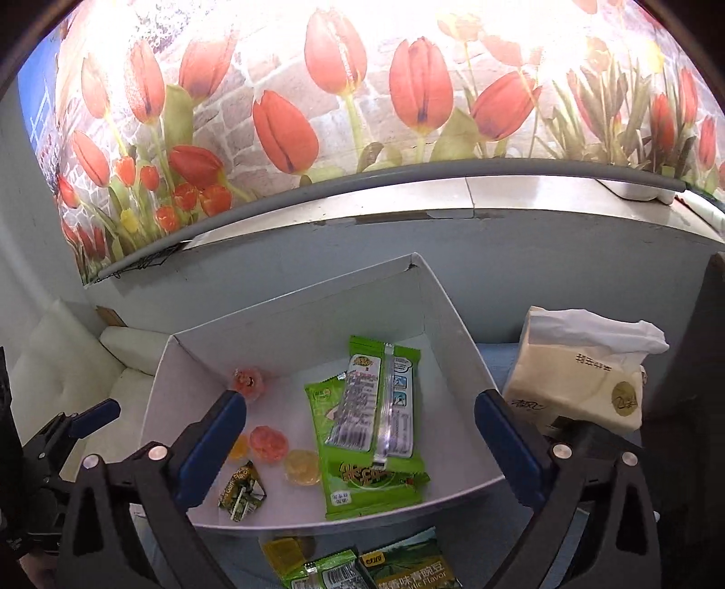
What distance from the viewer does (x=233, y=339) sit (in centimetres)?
28.6

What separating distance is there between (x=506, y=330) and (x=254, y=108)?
17.56 inches

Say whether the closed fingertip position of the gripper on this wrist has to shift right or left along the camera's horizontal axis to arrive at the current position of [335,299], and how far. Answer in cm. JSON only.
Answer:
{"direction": "left", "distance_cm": 2.2}

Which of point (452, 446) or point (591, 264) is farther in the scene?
point (591, 264)

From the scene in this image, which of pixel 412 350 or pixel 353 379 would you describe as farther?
pixel 412 350

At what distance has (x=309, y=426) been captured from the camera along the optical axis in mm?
284

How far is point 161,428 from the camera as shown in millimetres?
205

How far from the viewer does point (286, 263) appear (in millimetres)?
402

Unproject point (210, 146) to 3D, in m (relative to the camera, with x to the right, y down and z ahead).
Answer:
(-0.173, -0.196, 0.251)

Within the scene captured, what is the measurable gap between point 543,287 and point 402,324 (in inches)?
8.10

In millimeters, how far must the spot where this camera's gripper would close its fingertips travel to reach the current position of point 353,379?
124

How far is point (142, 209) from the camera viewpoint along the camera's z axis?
0.323 m

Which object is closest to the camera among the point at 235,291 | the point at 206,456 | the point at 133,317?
the point at 206,456

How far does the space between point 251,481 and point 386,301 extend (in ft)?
0.782

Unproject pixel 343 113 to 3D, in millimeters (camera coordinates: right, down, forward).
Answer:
(-13, -193, 219)

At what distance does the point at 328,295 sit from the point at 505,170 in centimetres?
22.5

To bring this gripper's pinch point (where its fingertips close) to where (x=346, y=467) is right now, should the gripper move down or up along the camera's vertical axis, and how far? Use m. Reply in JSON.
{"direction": "down", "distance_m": 0.095}

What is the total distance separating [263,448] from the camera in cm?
24.8

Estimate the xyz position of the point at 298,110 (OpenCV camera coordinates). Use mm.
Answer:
(-58, -201, 219)

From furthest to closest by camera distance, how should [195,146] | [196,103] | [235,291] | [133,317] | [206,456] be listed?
[133,317], [235,291], [195,146], [196,103], [206,456]

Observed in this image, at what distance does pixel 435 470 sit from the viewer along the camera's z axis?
0.220m

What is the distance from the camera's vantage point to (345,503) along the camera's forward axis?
0.644 ft

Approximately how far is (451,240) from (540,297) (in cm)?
15.6

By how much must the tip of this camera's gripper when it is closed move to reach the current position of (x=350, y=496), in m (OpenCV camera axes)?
(-0.007, 0.118, 0.069)

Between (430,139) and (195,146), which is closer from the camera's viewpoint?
(430,139)

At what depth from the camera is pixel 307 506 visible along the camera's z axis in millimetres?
221

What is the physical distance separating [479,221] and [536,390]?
0.196m
